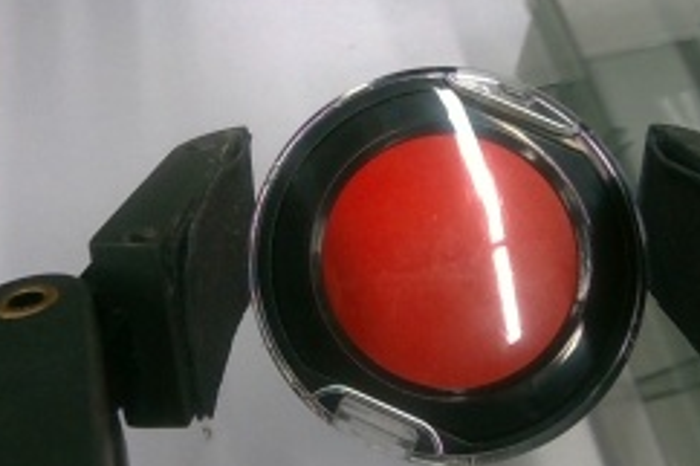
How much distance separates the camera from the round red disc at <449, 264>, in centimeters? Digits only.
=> 8.6
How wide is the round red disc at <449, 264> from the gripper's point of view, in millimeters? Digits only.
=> 35
